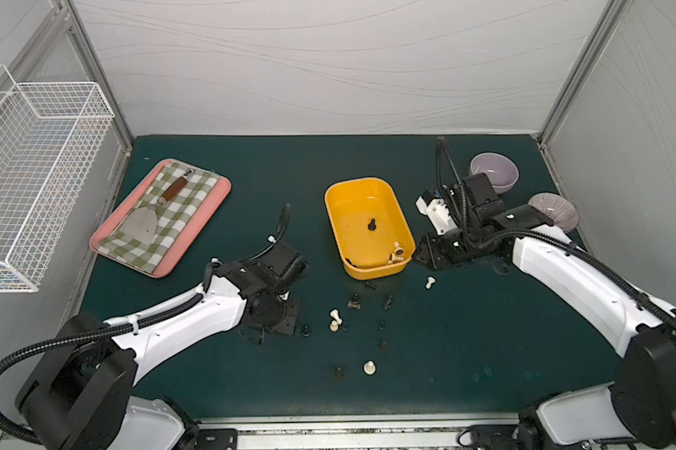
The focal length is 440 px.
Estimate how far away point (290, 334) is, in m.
0.76
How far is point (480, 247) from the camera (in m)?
0.62
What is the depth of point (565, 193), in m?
1.18
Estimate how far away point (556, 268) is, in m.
0.54
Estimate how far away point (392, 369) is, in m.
0.84
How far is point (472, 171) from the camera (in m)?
1.09
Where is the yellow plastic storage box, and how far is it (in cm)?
(374, 236), 104.2 cm
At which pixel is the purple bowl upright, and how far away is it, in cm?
(501, 173), 112.0 cm
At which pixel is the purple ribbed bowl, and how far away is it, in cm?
(561, 213), 104.5 cm
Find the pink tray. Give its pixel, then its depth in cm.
(219, 193), 110.9 cm
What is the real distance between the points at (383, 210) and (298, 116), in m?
0.37
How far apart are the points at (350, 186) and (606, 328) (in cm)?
62.9
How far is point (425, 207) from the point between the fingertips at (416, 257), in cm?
11.1
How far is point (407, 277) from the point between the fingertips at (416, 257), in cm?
12.0
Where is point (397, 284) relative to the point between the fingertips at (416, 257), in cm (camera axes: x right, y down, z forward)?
-2.1, 7.6, 9.7
